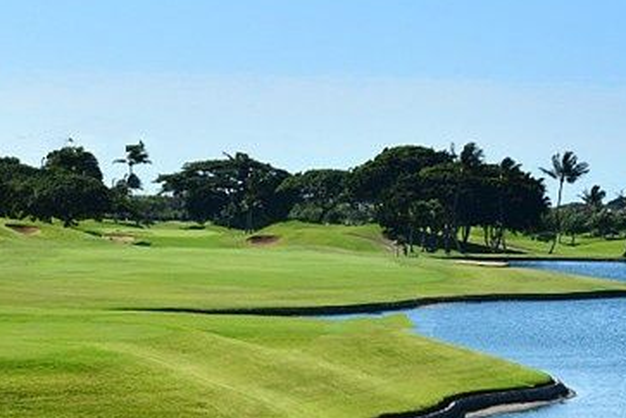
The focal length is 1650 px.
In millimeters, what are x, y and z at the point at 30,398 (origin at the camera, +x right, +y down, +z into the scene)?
(-8375, 5597, 49034)

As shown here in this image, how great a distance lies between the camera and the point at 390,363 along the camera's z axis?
7442 centimetres

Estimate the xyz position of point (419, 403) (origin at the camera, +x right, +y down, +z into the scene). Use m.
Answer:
(4.24, 7.69, 65.19)

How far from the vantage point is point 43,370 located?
51490 mm

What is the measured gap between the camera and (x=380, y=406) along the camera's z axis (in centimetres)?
6316

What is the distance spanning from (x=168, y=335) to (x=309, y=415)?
13.3m

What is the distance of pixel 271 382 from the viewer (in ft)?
204

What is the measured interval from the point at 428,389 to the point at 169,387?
19.6 metres

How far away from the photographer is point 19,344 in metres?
56.1

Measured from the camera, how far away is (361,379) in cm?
6789

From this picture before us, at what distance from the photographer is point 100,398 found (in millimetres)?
49675

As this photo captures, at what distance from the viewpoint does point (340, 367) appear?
231 ft

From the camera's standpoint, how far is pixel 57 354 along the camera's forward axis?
5342 centimetres

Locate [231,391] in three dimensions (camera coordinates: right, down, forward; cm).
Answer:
(-266, 595, 5397)
